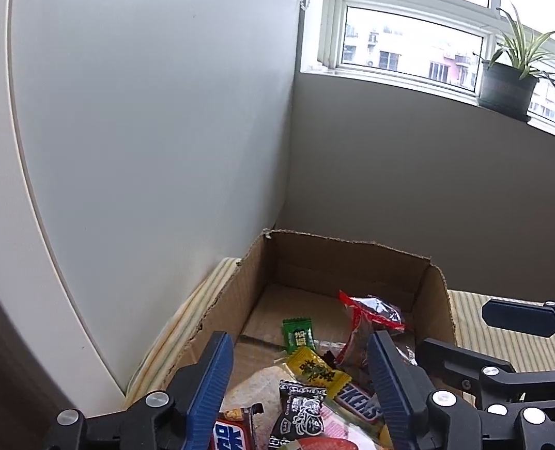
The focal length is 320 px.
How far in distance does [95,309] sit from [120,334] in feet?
0.118

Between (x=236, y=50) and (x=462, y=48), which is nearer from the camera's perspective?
(x=236, y=50)

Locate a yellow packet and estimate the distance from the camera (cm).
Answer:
(311,370), 20.6 cm

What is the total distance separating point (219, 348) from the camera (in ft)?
0.338

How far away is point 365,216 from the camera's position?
74.1 centimetres

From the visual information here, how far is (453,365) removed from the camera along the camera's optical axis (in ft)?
0.385

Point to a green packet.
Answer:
(299,334)

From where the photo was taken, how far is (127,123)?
6.79 inches

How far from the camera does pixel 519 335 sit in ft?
0.827

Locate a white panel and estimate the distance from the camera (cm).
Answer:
(125, 118), 16.9 cm

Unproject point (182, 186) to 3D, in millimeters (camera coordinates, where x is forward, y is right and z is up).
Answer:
(264, -81, 34)

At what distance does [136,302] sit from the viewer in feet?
0.684

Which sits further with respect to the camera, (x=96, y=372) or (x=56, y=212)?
(x=96, y=372)

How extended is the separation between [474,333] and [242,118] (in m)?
0.360

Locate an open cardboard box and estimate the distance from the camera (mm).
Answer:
(347,254), 287 mm

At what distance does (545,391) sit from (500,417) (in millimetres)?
40

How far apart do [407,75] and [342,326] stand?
1.315 m

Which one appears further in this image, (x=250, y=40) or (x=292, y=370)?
(x=250, y=40)

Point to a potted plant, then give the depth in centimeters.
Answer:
(508,87), 52.3 centimeters

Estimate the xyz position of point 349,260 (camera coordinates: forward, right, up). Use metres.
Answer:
(0.288, 0.066, -0.032)

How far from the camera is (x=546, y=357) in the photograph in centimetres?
22.2

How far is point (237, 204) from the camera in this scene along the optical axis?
0.422 m
